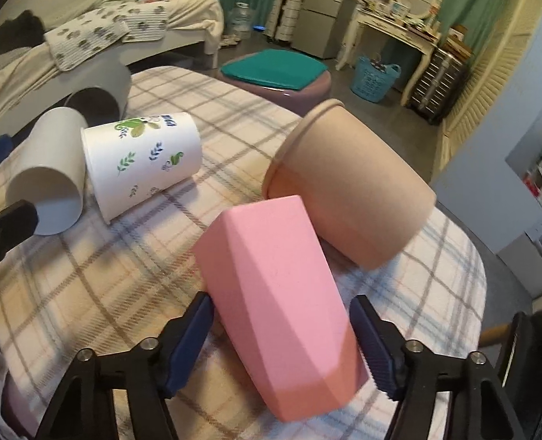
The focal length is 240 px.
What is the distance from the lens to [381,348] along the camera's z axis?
0.230 ft

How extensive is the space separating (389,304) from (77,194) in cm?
24.3

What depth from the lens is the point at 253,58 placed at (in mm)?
510

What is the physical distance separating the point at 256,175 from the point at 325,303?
13.7 centimetres

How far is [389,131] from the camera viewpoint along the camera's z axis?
1409 millimetres

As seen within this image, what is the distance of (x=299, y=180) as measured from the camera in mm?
122

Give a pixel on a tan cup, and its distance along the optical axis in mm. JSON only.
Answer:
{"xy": [353, 194], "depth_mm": 114}

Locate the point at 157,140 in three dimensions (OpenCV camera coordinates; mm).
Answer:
(-74, -52, 138)

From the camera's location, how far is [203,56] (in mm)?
1417

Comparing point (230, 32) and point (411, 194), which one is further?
point (230, 32)

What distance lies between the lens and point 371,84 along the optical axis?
1.488 m

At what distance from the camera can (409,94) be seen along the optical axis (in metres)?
1.700

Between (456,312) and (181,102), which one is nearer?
(456,312)

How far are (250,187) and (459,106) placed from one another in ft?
6.690

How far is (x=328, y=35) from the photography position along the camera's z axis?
182.3cm

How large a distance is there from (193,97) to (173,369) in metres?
0.303

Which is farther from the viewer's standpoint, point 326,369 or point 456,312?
point 456,312

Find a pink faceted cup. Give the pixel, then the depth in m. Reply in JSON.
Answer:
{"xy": [279, 299], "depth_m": 0.087}

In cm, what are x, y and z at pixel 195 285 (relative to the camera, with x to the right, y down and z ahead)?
(-4.8, 4.0, 14.2)
